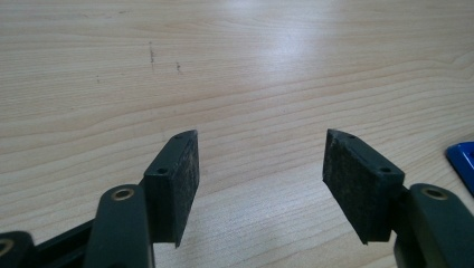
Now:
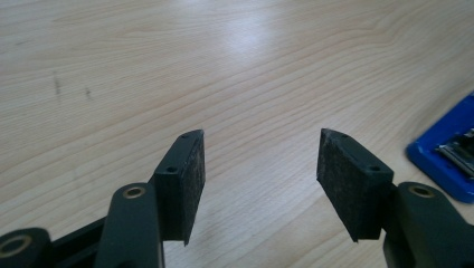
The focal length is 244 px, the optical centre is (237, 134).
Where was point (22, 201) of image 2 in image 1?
[118, 149]
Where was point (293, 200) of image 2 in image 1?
hidden
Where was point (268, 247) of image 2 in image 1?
[338, 244]
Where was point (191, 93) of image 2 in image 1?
[272, 87]
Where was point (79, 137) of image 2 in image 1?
[169, 105]
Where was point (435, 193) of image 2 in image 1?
on the gripper
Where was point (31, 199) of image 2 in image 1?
[126, 149]
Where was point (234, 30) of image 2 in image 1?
[314, 38]
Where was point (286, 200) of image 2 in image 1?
hidden
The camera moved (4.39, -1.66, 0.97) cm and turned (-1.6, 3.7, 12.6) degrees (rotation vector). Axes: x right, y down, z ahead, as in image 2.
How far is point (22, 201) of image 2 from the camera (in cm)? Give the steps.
Same point in image 1: (118, 149)
Lens distortion: small
Corrected for the turn = (118, 149) rotated by (1.6, -3.7, -12.6) degrees = (104, 171)
Parallax in x = 104 - 22 = 82 px
Pixels from centre = 104 - 237 = -133 px
Depth = (focal length * move right - pixels from centre * move ahead) / parallax = (244 * 4.39 - (-133) * 0.97) / 82 = (1071.16 - (-129.01)) / 82 = 1200.17 / 82 = 14.6 cm
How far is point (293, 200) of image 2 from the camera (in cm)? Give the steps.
Same point in image 1: hidden, so can't triangulate
Depth by eye: about 15.2 cm
